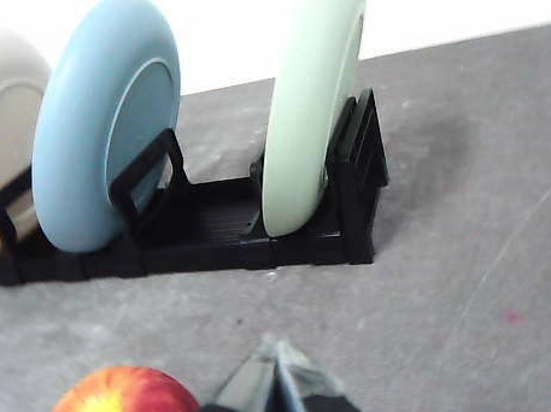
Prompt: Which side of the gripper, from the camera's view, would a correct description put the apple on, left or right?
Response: left

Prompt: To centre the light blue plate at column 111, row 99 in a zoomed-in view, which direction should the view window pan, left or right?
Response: left

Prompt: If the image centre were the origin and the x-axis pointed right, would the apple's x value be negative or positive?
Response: negative

